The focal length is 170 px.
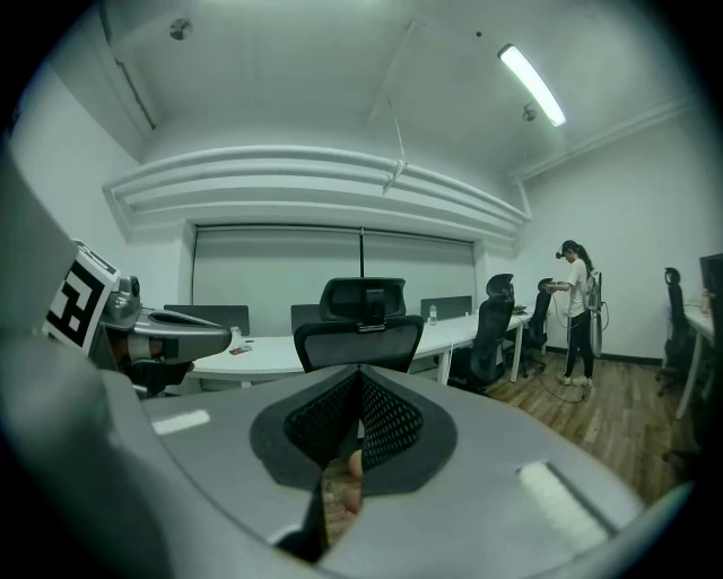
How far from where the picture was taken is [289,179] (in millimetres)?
1258

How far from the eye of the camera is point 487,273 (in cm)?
201.8

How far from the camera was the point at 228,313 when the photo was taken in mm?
1070

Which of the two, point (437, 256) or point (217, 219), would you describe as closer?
point (217, 219)

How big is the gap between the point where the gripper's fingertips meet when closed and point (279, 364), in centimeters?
80.7

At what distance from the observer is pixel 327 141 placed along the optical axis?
1.390 meters

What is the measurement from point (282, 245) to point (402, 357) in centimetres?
140.2

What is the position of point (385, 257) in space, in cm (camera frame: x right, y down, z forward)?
(25.5, -30.0, 181.4)

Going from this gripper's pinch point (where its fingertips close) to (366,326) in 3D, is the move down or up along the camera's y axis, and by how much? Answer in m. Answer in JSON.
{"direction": "down", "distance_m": 0.080}

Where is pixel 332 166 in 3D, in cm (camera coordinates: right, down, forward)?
(-22.1, -89.0, 112.7)

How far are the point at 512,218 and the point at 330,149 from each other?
95.02 inches

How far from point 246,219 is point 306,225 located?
56.9 centimetres

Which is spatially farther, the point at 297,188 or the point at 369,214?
the point at 369,214

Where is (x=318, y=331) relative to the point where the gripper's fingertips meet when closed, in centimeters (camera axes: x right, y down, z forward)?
(-13.7, 10.0, 43.3)

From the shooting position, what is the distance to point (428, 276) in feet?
6.406

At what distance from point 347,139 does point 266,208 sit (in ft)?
3.558

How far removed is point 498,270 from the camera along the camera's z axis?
2106 millimetres

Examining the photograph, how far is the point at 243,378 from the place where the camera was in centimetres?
64.0

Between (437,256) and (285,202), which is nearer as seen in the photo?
(285,202)

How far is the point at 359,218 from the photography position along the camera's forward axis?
5.179 ft

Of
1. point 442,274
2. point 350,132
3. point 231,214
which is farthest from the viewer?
point 442,274

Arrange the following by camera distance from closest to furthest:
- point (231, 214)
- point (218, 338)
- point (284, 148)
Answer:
point (218, 338) → point (284, 148) → point (231, 214)

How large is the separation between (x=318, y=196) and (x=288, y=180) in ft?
0.947

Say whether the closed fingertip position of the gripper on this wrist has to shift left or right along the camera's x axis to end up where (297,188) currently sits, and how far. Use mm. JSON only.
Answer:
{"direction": "left", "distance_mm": 533}

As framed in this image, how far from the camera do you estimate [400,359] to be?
2.238 ft

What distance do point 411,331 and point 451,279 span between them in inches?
66.92

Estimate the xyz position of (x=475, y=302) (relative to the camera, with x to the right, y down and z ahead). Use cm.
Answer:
(158.2, 24.4, 213.6)
